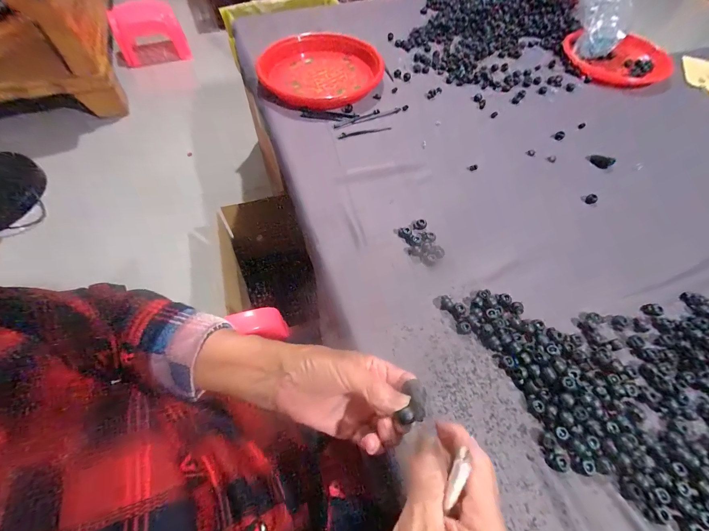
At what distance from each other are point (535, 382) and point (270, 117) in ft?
1.95

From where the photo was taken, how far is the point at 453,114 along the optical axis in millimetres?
600

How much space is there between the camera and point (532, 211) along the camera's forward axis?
58.3 centimetres

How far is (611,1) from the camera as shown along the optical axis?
0.71 meters

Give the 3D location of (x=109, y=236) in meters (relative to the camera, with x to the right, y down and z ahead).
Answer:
(-0.986, -0.116, 1.236)

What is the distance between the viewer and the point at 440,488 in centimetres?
19.2

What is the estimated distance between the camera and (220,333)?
0.986 feet

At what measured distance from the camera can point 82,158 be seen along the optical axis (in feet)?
4.09

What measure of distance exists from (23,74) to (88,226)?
0.62m

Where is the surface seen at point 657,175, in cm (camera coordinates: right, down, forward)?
(51.7, -15.4, 52.6)

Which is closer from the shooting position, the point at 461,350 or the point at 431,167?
the point at 461,350

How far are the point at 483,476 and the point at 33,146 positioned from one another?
195.1cm

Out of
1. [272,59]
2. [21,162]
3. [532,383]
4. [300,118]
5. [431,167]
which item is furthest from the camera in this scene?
[21,162]

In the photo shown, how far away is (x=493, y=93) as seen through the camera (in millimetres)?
646

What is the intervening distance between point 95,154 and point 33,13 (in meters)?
0.46

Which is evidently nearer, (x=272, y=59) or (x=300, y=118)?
(x=300, y=118)

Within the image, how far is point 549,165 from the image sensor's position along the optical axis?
1.826 ft

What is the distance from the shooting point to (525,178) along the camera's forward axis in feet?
1.84

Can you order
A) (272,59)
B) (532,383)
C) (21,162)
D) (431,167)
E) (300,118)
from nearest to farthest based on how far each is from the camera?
1. (532,383)
2. (431,167)
3. (300,118)
4. (272,59)
5. (21,162)

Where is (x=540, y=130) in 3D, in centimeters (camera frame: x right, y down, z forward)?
(35.2, -25.6, 58.3)

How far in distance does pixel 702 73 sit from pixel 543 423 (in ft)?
3.28

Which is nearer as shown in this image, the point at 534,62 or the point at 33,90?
the point at 534,62

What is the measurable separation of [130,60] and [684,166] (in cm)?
220.5
